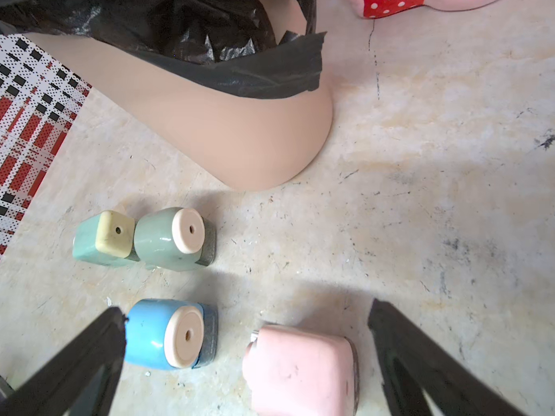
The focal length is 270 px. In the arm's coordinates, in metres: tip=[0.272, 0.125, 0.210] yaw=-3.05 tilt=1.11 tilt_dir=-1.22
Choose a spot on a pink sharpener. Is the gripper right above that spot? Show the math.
Pink sharpener: pixel (299, 369)
Going straight down, the gripper lands at: (328, 345)
Error right in the picture ~ -0.022 m
Error up in the picture ~ -0.013 m
Picture right, in the arm's axes = (cos(yaw), sin(yaw)) = (cos(-3.05), sin(-3.05)) = (-0.996, -0.091)
Picture up, in the arm's axes = (-sin(yaw), cos(yaw)) = (0.091, -0.996)
Move = error right * picture right + error up * picture up = -0.022 * (-0.996, -0.091) + (-0.013) * (0.091, -0.996) = (0.021, 0.015) m
Goal = tip + move = (0.272, 0.125) + (0.021, 0.015) = (0.293, 0.140) m
Length of the move = sqrt(0.021**2 + 0.015**2) = 0.026 m
Lined up (within 0.02 m)? 0.026 >= 0.02, so no
